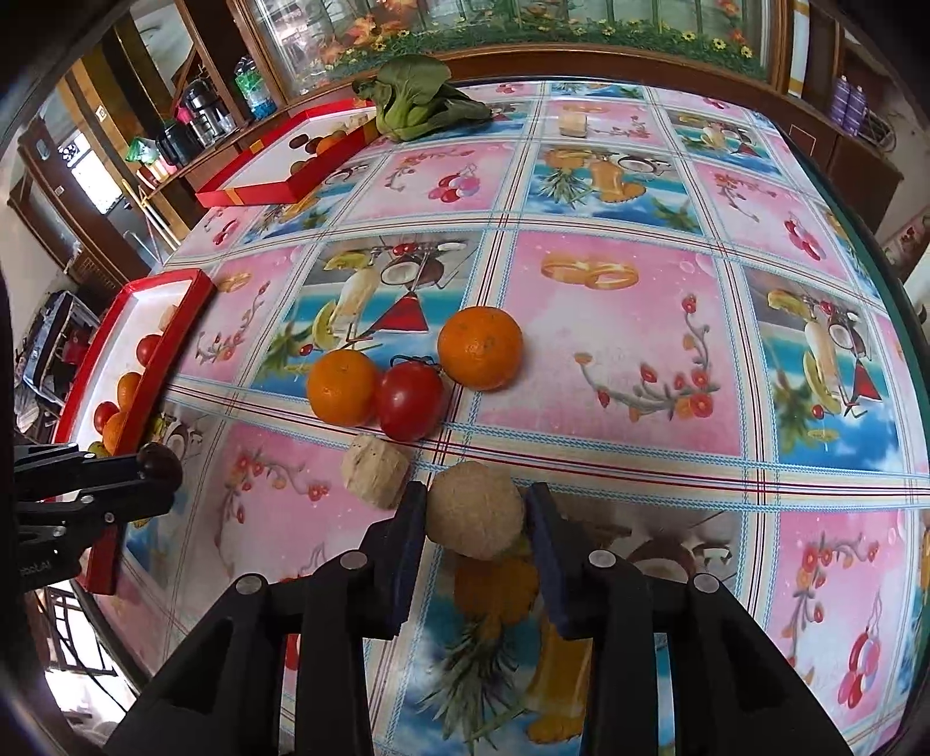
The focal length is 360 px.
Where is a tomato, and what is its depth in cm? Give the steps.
Location: (408, 400)
Opposite edges: (404, 361), (418, 441)
Size in pixels = sqrt((418 - 404)^2 + (441 - 361)^2) = 81 px
True size: about 3.3 cm
Distance = focal length * true size / size in pixels = 360 * 3.3 / 81 = 14.7 cm
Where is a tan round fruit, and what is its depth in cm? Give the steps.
Location: (475, 509)
Opposite edges: (472, 559), (479, 462)
Size in pixels = sqrt((479 - 472)^2 + (559 - 462)^2) = 97 px
True size: about 3.2 cm
Distance = focal length * true size / size in pixels = 360 * 3.2 / 97 = 11.9 cm
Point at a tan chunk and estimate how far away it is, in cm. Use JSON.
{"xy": [375, 473], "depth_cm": 12.7}
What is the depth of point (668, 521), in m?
0.120
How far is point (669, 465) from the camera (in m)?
0.130
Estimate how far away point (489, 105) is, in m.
0.333
